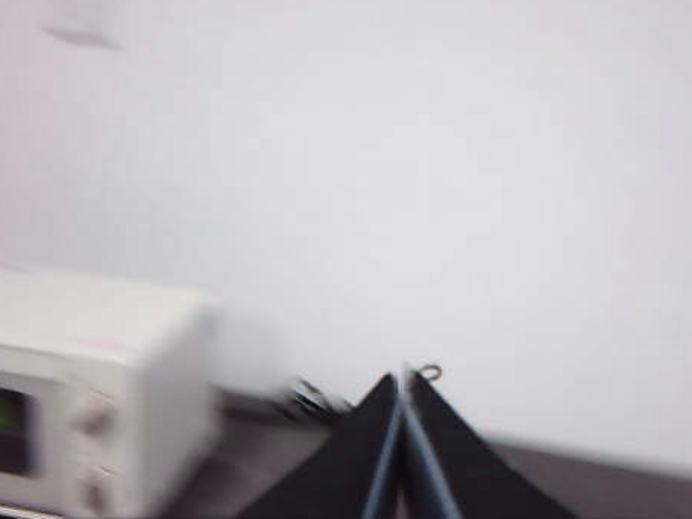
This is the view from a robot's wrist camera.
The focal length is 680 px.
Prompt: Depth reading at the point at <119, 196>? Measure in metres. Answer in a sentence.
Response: I'd estimate 0.975 meters.

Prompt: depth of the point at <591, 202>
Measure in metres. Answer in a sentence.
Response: The camera is 0.863 meters from the point at <591, 202>.

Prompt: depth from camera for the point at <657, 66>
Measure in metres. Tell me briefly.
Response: Estimated at 0.813 meters.

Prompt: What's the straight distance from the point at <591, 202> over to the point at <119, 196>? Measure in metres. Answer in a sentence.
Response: It's about 0.637 meters.

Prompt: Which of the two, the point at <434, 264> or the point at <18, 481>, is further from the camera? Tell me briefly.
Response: Farther: the point at <434, 264>

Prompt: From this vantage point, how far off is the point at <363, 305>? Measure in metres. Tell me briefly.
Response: 0.955 meters or so.

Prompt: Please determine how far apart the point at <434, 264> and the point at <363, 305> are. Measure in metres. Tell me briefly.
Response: approx 0.117 meters

